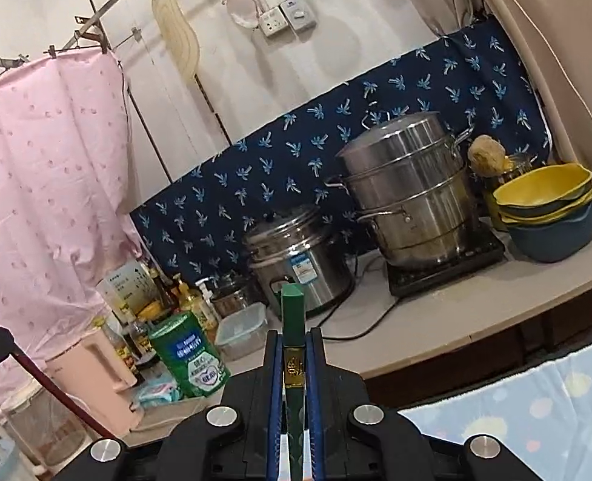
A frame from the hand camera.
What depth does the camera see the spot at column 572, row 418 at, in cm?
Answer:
approx. 33.1 cm
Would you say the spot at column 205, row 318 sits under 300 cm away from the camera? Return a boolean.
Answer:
true
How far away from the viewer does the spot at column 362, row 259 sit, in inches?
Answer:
approx. 47.6 in
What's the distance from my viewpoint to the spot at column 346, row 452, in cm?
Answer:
approx. 6.8 cm
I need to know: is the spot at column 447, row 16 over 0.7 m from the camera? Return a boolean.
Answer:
true
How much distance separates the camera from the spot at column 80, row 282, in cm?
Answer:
approx. 105.3 cm
